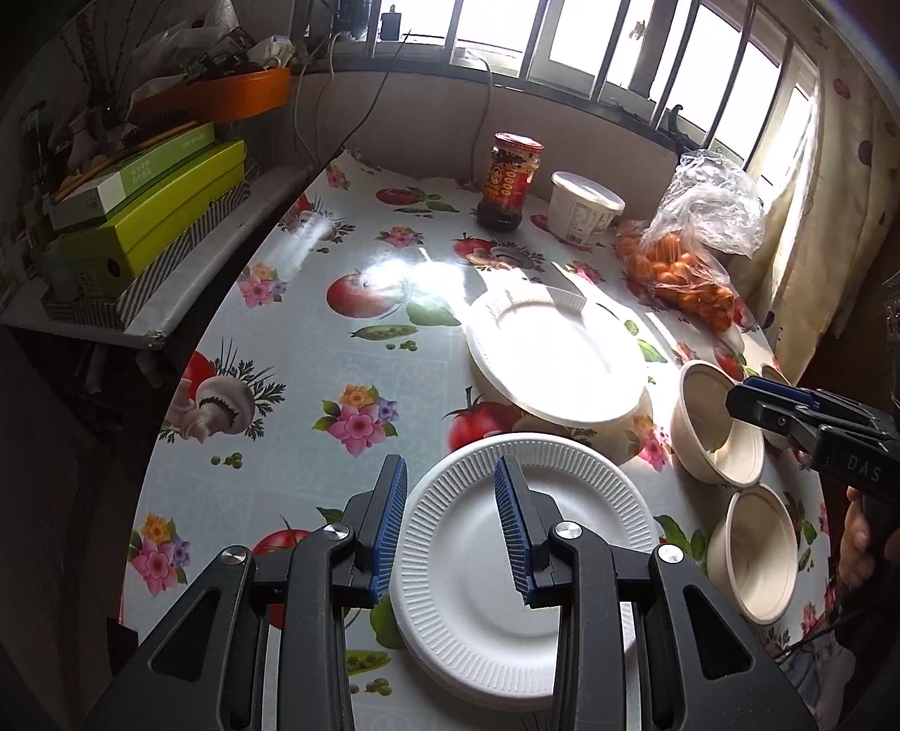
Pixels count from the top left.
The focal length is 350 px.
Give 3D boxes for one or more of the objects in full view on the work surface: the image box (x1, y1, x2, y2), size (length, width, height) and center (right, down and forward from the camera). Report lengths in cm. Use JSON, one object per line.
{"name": "white paper plate", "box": [466, 283, 646, 428], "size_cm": [16.8, 16.5, 2.0], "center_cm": [10.0, -1.5, 30.5]}

